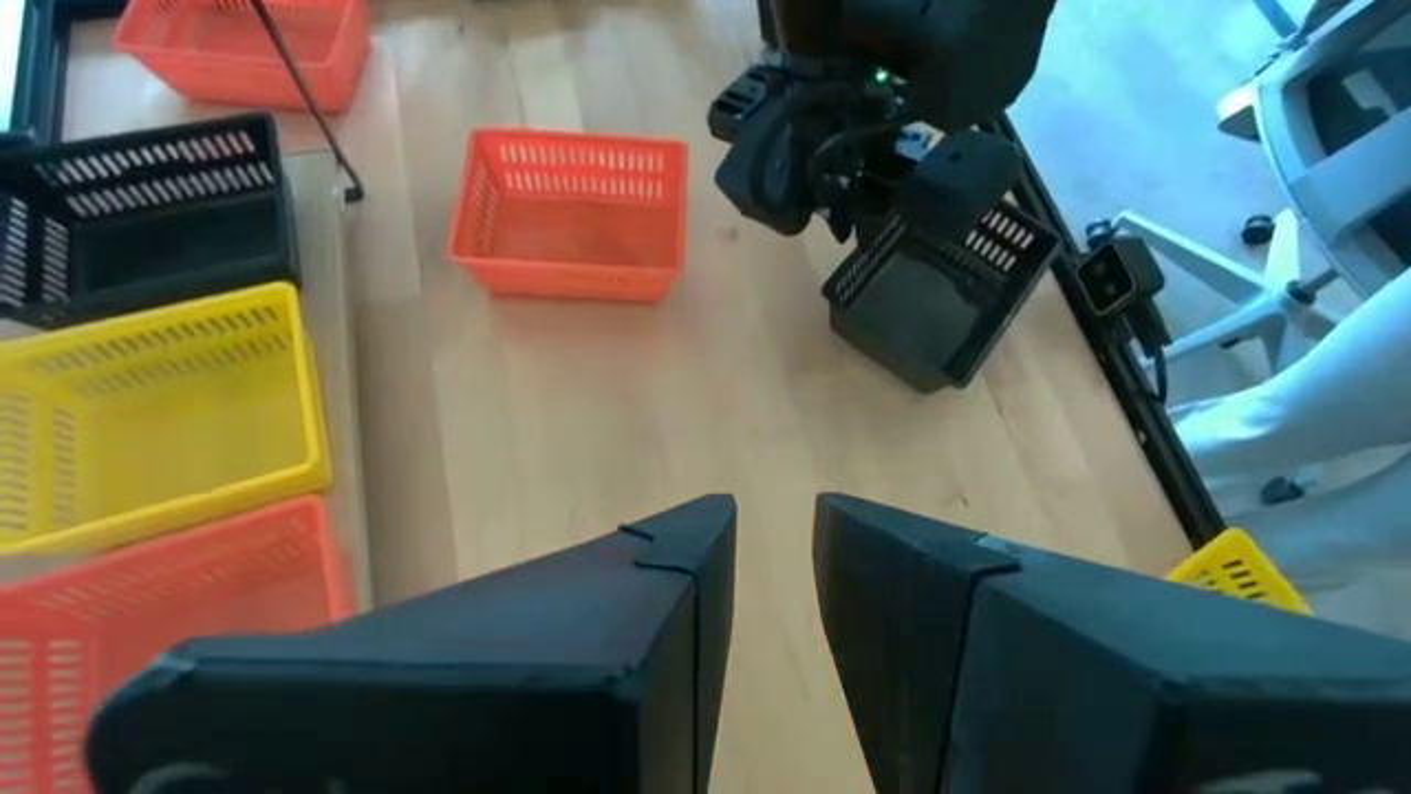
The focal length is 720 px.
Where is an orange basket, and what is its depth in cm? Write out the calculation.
Location: (569, 208)
Endpoints: (457, 209), (683, 222)
Size in the image = sqrt((683 - 457)**2 + (222 - 209)**2) = 226 px
True size ~ 16.2 cm
Depth = focal length * true size / size in the image = 720 * 16.2 / 226 = 51.6 cm
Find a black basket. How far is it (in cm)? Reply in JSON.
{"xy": [144, 212], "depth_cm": 46.5}
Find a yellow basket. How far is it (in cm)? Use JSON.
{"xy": [159, 400], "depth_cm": 42.2}
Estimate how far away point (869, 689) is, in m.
0.080
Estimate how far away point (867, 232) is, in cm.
44.5
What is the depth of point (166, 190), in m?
0.459
